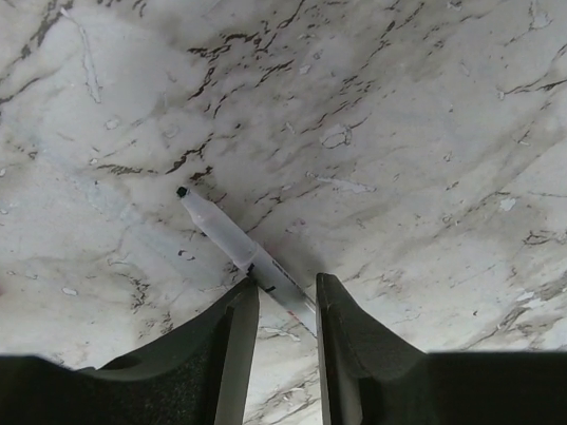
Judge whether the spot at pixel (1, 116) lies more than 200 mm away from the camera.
no
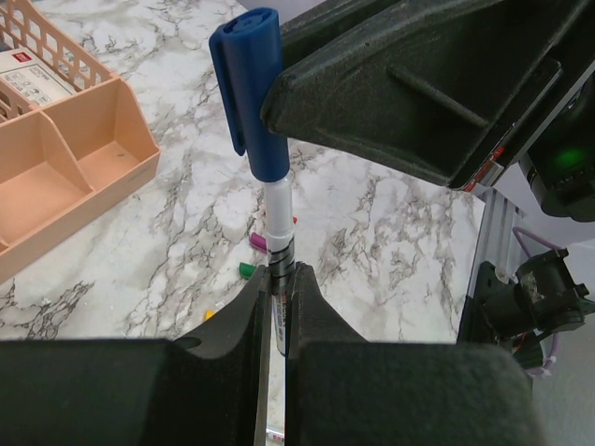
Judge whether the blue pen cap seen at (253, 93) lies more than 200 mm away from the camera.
no
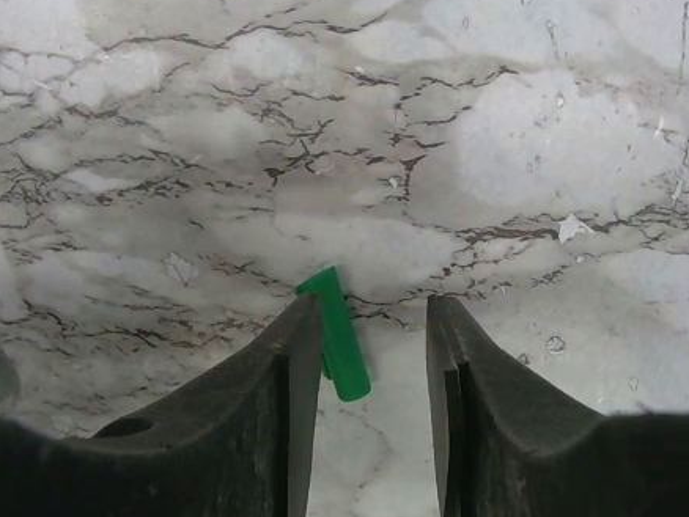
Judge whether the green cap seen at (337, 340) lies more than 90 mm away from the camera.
yes
